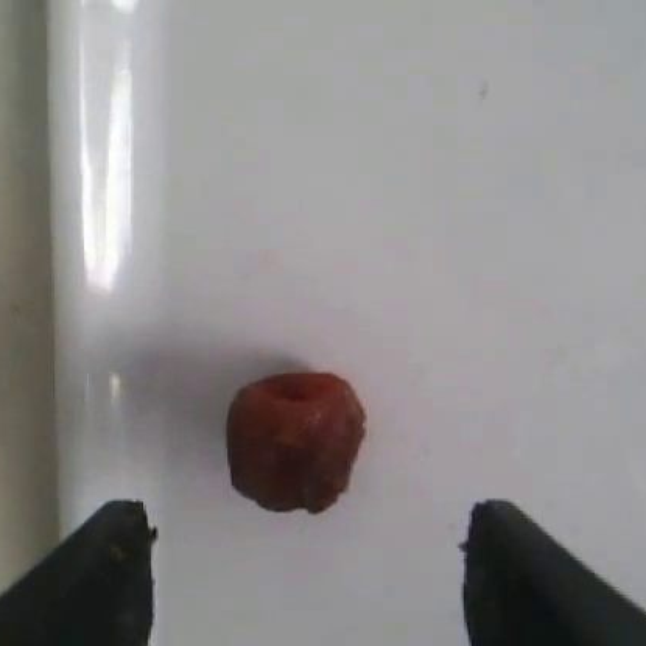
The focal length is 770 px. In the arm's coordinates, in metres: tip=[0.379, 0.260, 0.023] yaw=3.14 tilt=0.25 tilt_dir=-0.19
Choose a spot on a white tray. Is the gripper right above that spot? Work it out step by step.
White tray: at (517, 214)
Where the gripper would land: (334, 510)
Error right in the image ≈ 0.026 m
Error up in the image ≈ 0.050 m
Image right, in the arm's axes = (cos(yaw), sin(yaw)) = (cos(3.14), sin(3.14)) = (-1.000, 0.002)
Image up, in the arm's axes = (-sin(yaw), cos(yaw)) = (-0.002, -1.000)
Move = error right × image right + error up × image up = 0.026 × (-1.000, 0.002) + 0.050 × (-0.002, -1.000) = (-0.026, -0.050) m
Target = tip + move = (0.379, 0.260) + (-0.026, -0.050) = (0.353, 0.210) m
Distance to move = √((-0.026)² + (-0.050)²) = 0.056 m
Lined up (within 0.02 m)? 0.056 ≥ 0.02, so no
